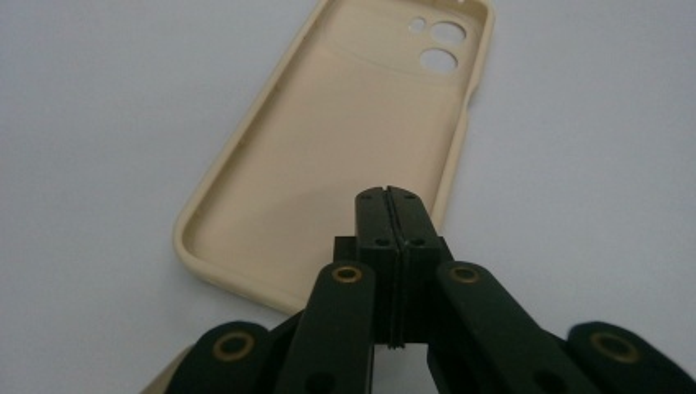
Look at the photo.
(1) Report the depth value at the surface at x=363, y=148. A rough figure will do.
Solution: 145 mm.
(2) Estimate how far from the lens the surface at x=453, y=348 is. A rough figure will do.
Solution: 61 mm.
(3) From where the camera stands, is the surface at x=332, y=84 or the surface at x=293, y=248 closer?
Solution: The surface at x=293, y=248.
(4) Which is farther out, the surface at x=224, y=63 or the surface at x=158, y=348?
Solution: The surface at x=224, y=63.
